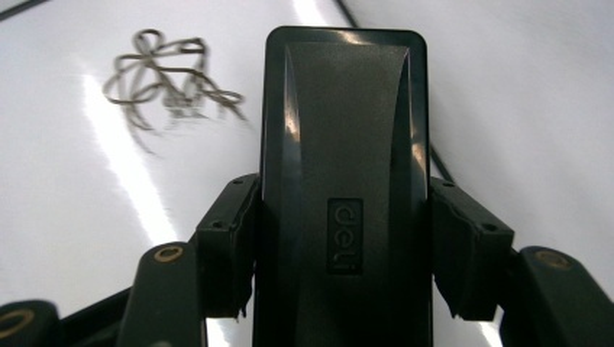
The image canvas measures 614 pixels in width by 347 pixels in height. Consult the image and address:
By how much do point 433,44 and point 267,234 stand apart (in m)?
0.108

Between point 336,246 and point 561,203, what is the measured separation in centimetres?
10.7

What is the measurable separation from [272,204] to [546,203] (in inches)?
4.49

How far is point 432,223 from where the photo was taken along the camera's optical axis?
3.09 inches

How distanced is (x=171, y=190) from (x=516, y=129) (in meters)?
0.138

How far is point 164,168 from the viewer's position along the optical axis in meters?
0.117

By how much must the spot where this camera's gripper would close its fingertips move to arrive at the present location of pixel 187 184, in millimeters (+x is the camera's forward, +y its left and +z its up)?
(4, 53, 2)

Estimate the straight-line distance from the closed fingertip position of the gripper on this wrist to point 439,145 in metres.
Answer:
0.050

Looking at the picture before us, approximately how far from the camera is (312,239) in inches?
3.02

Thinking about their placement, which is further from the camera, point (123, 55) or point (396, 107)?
point (123, 55)

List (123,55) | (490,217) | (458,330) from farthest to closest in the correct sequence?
1. (123,55)
2. (458,330)
3. (490,217)

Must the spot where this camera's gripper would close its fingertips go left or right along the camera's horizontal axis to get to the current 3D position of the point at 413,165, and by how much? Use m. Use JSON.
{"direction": "right", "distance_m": 0.018}

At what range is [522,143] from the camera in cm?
12.8

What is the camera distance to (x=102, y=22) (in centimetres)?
12.3

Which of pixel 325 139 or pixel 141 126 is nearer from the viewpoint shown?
pixel 325 139

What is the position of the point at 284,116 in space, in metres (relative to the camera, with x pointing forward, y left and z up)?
(0.081, 0.006, 0.015)

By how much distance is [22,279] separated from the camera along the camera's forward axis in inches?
4.35

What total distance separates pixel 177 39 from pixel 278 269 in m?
0.100

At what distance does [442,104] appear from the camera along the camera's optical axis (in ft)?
0.421

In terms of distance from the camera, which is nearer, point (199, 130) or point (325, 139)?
point (325, 139)

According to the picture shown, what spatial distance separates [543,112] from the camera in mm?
130

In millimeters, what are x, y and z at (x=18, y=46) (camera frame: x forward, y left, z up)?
(121, 111, 49)

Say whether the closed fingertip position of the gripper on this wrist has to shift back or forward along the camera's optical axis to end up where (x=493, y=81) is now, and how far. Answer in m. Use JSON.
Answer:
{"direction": "forward", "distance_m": 0.018}

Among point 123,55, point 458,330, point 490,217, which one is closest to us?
point 490,217

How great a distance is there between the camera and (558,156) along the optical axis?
12.7 cm

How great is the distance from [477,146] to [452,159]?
0.012 m

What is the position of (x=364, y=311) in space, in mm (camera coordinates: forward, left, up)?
(74, -14, -33)
